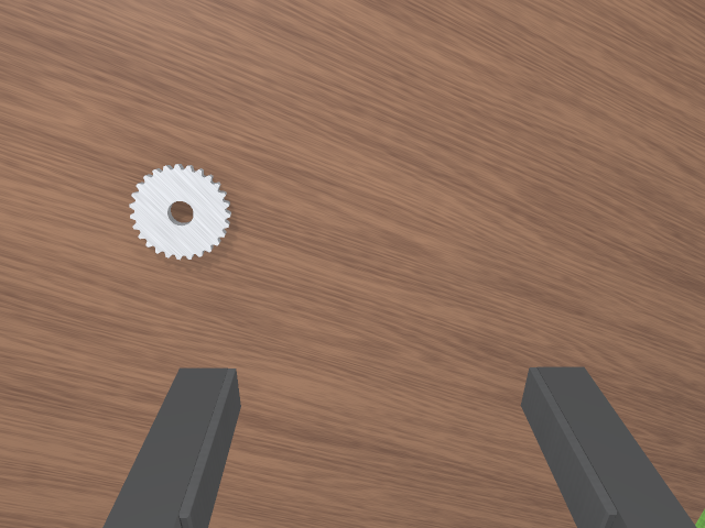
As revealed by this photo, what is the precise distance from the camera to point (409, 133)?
28.5 centimetres

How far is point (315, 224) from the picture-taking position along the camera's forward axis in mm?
289

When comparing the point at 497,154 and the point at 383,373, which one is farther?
the point at 383,373

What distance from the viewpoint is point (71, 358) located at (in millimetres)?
284

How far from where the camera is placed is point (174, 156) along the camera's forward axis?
0.265m

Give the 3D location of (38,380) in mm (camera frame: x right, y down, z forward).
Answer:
(-189, 70, 284)

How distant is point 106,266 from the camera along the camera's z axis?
0.899 feet

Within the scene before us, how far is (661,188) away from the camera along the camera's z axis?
32.5 cm

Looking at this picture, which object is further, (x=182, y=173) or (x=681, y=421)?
(x=681, y=421)

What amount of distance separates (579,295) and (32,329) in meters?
0.354

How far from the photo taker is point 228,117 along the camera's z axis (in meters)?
0.265

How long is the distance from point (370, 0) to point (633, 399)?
345mm

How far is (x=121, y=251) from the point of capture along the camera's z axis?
27.3 cm

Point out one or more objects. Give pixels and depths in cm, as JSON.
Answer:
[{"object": "gear", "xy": [162, 220], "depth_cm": 26.4}]

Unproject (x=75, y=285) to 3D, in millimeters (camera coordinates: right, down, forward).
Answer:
(-161, 12, 274)

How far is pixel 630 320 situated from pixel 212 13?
1.129ft

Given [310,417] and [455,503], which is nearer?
[310,417]

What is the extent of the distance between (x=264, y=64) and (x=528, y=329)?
245mm
